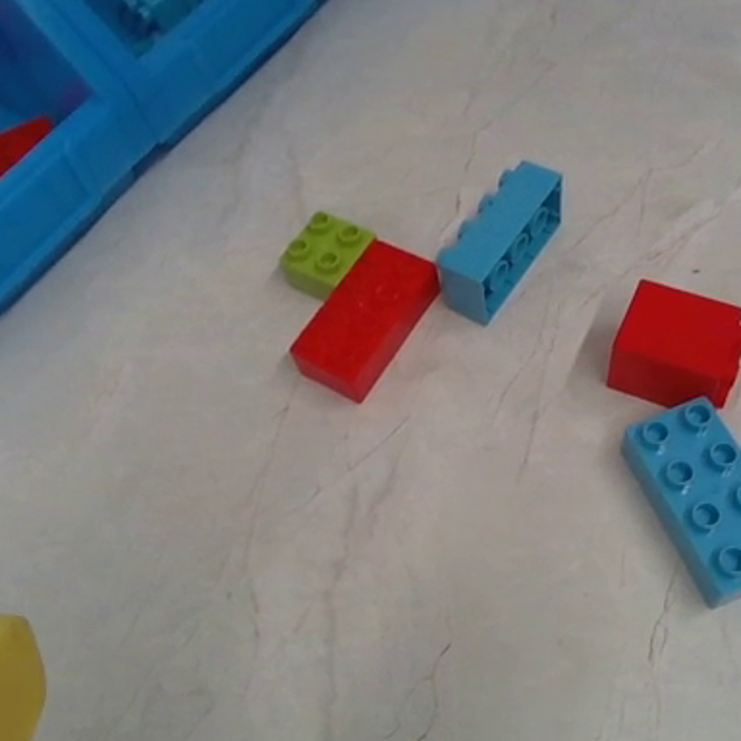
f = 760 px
If the photo were read like a map with north at the top, which of the flat light blue eight-stud brick at (713, 500) or the chunkier red block at (678, 342) would be further north? Answer in JSON. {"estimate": "the chunkier red block"}
Would the NumPy slice img[:, :img.shape[1] // 2] include the chunkier red block at (678, 342)? Answer in JSON. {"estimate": "no"}
Which direction should a lid resting on the flat light blue eight-stud brick at (713, 500) be shifted in the image to cover the red brick at (363, 319) instead, left or right? Answer in JSON. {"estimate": "left"}
If the gripper moved left, as seen from its wrist camera, would that carry it toward the flat light blue eight-stud brick at (713, 500)? Answer in JSON. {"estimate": "no"}
Which side of the red brick at (363, 319), right or left in the camera view, faces away from the chunkier red block at (678, 342)? Answer in JSON. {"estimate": "left"}
Counting pixel rows from the top of the image, which of the flat light blue eight-stud brick at (713, 500) or the red brick at (363, 319) has the lower row index? Answer in JSON. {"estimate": "the red brick"}
